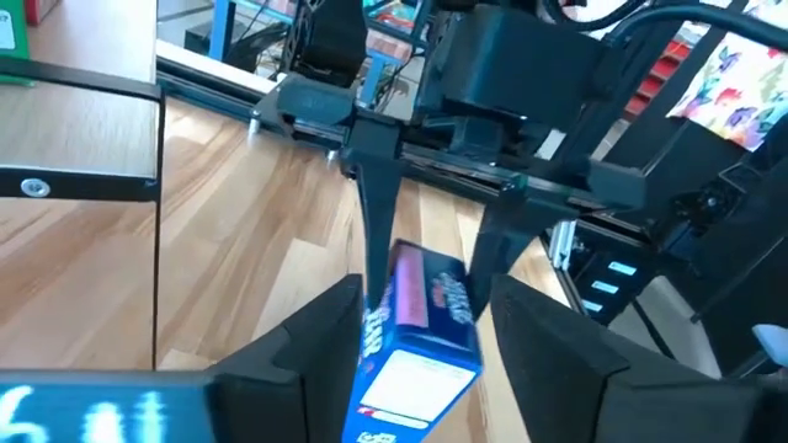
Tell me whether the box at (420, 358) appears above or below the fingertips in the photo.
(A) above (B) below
B
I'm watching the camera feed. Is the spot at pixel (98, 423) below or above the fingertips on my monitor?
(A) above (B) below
B
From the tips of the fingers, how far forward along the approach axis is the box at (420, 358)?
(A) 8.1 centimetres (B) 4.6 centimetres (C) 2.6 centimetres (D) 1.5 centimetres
B
